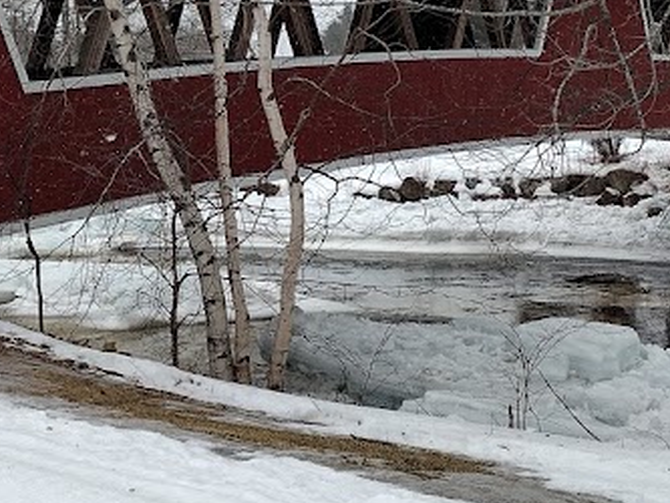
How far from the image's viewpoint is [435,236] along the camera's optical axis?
21470 mm

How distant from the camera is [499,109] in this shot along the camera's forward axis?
44.7 feet

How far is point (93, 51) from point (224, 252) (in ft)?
7.70

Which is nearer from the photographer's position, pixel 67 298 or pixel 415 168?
pixel 67 298

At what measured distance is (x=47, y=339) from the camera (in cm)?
706

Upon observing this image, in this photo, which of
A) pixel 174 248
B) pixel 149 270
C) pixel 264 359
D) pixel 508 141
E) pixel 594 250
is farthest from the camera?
pixel 594 250

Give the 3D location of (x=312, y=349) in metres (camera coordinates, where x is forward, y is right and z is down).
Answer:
(11.04, -0.21, 0.86)

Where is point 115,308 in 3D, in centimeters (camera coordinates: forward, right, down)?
(1460, -264, 68)

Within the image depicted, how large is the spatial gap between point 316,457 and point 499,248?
650 inches

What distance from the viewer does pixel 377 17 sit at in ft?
41.9

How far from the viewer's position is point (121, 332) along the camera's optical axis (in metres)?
13.3

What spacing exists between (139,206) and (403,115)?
3.75 meters

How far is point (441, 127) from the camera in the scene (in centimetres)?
1285

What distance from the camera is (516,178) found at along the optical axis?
950 inches

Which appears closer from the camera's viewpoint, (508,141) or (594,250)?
(508,141)

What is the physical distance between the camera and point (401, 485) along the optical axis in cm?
411

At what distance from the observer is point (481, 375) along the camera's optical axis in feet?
34.3

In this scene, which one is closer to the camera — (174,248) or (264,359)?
(174,248)

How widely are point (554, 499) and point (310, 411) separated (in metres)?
1.89

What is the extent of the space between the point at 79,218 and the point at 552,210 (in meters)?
14.5

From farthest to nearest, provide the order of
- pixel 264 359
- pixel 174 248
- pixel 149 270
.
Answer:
1. pixel 149 270
2. pixel 264 359
3. pixel 174 248

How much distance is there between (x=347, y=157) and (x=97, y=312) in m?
4.38

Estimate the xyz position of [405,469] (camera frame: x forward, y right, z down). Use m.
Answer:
(4.44, 0.24, 0.76)
